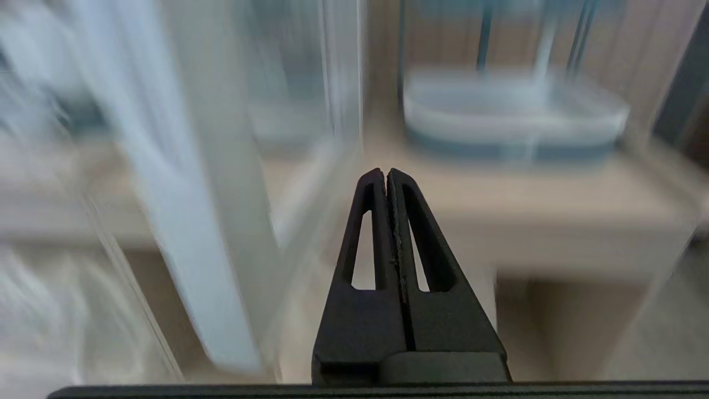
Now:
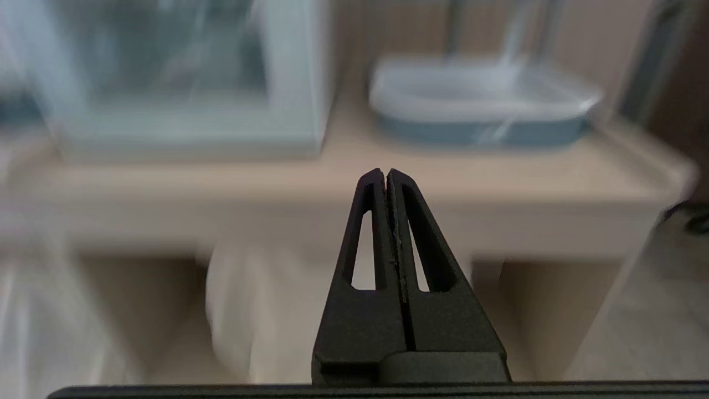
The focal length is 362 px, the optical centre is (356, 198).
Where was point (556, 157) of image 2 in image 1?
[585, 176]
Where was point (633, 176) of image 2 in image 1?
[664, 199]
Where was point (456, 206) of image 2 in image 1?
[482, 223]
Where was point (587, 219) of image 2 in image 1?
[614, 240]
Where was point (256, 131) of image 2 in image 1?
[293, 144]
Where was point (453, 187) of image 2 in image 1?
[479, 203]
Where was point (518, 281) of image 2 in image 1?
[544, 294]
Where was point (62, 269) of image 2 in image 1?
[116, 263]
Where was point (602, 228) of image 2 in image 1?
[629, 249]
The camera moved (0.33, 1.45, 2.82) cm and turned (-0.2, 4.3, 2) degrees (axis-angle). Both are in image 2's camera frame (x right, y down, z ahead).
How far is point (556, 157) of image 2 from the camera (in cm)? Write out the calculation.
In image 1: (585, 176)
Lens distortion: small
Without the rotation = (585, 176) rotated by (0.2, -4.3, -2) degrees = (548, 169)
Parallax in y = 169 - 157 = 12 px
Pixels from centre = 169 - 198 = -29 px
Depth = (focal length * move down - pixels from centre * move ahead) / parallax = (362 * 1.45 - (-29) * 2.82) / 12 = (524.9 - (-81.78)) / 12 = 606.68 / 12 = 50.6 cm
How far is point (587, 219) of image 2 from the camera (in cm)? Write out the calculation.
In image 1: (614, 240)
Lens distortion: small
Without the rotation = (614, 240) rotated by (0.2, -4.3, -2) degrees = (576, 229)
Parallax in x = 576 - 587 = -11 px
Pixels from centre = 576 - 356 = 220 px
Depth = (focal length * move right - pixels from centre * move ahead) / parallax = (362 * 0.33 - 220 * 2.82) / (-11) = (119.46 - 620.4) / (-11) = -500.94 / (-11) = 45.5 cm
